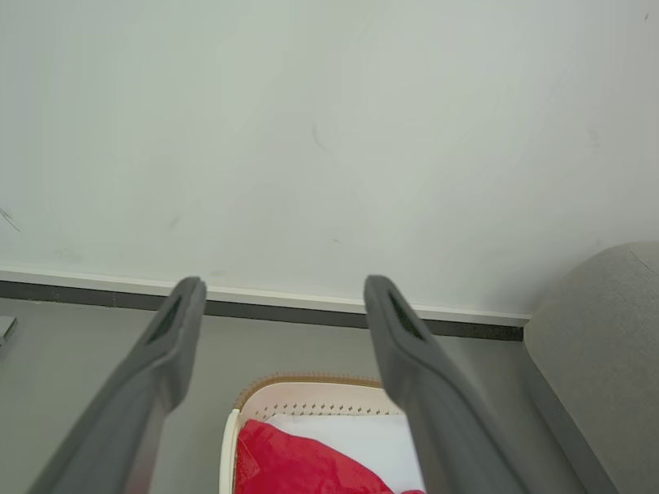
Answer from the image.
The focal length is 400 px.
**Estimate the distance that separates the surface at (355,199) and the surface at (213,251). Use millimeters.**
about 257 millimeters

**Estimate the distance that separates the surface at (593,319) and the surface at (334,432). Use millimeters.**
about 403 millimeters

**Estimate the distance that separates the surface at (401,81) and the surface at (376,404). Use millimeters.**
about 440 millimeters

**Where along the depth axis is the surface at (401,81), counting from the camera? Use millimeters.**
about 567 millimeters

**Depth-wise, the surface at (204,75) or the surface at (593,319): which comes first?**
the surface at (204,75)

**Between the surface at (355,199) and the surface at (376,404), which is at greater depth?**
the surface at (355,199)

